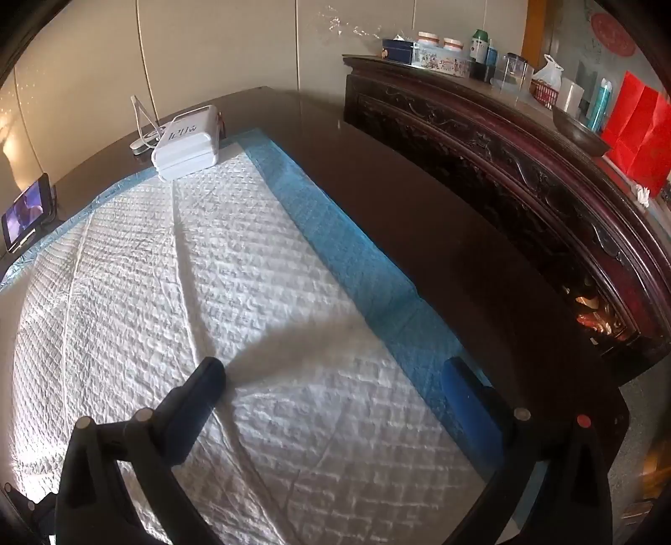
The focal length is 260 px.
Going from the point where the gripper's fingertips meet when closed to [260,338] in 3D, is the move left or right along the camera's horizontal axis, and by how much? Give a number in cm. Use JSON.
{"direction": "left", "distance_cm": 3.7}

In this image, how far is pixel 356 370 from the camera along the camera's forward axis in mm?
112

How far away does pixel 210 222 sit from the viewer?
6.79 inches

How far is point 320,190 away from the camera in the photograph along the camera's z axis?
19.3 cm

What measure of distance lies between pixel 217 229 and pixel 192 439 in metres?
0.139

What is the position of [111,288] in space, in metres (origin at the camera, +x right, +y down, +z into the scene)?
(-0.162, 0.003, 0.137)

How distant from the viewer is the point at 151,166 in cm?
24.7

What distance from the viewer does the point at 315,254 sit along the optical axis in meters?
0.153

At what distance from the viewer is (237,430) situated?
0.094 meters

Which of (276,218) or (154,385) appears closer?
(154,385)

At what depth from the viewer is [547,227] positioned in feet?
0.972

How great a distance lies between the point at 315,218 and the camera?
17.3 cm

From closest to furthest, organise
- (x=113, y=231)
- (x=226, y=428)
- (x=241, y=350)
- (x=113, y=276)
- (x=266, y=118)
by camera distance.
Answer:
(x=226, y=428)
(x=241, y=350)
(x=113, y=276)
(x=113, y=231)
(x=266, y=118)

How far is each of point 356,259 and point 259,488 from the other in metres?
0.130

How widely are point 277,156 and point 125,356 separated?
0.218m

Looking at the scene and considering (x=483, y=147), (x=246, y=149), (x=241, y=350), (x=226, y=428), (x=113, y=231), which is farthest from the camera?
(x=483, y=147)

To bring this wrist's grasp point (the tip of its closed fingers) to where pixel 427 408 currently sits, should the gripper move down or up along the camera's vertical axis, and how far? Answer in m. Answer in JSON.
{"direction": "down", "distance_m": 0.019}

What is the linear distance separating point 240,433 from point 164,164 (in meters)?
0.250

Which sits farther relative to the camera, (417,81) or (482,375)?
(417,81)

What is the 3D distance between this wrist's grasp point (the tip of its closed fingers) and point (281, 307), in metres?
0.037

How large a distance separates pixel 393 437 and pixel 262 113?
0.431 metres

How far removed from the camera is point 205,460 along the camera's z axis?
8.3cm

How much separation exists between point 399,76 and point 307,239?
0.532 metres

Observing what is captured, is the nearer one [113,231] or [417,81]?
[113,231]

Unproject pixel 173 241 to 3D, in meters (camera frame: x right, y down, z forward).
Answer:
(-0.117, -0.031, 0.161)

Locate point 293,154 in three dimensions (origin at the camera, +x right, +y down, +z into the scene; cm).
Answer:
(-4.0, -13.0, 23.2)

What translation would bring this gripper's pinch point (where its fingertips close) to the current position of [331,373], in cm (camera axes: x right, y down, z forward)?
(-0.2, 0.3, -1.8)
